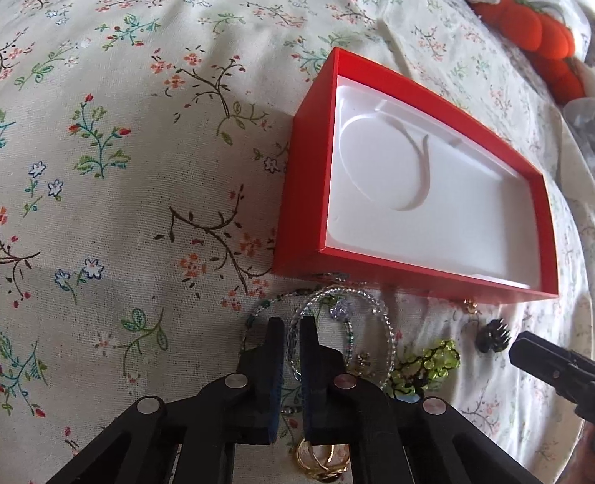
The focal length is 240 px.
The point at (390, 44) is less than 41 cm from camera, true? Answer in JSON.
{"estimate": true}
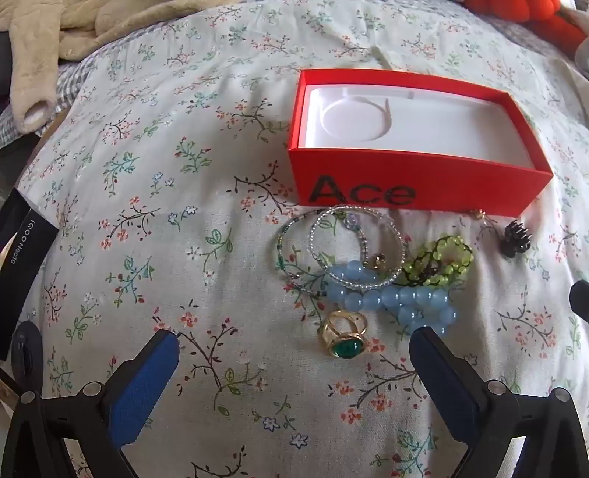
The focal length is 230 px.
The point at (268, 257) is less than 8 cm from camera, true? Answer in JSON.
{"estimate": false}
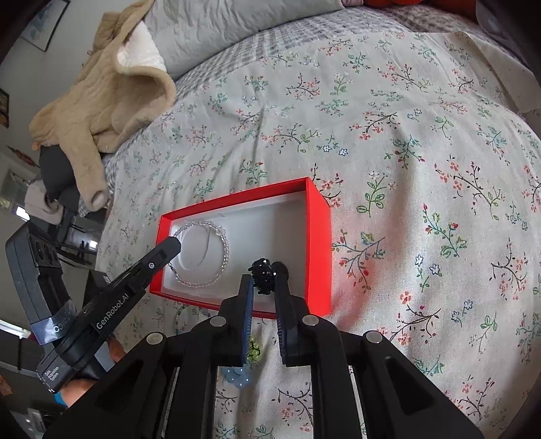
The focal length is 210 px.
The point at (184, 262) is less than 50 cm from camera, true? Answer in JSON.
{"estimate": true}
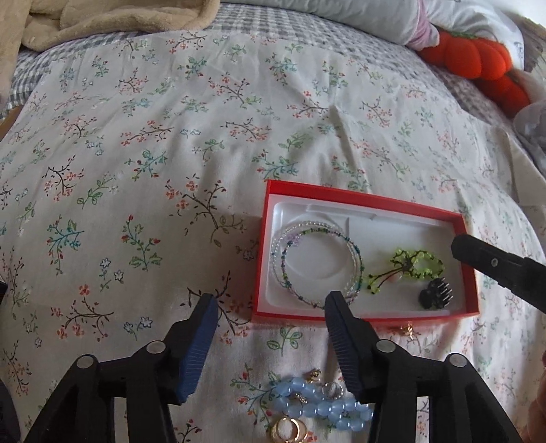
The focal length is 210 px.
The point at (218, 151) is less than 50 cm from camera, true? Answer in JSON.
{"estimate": true}
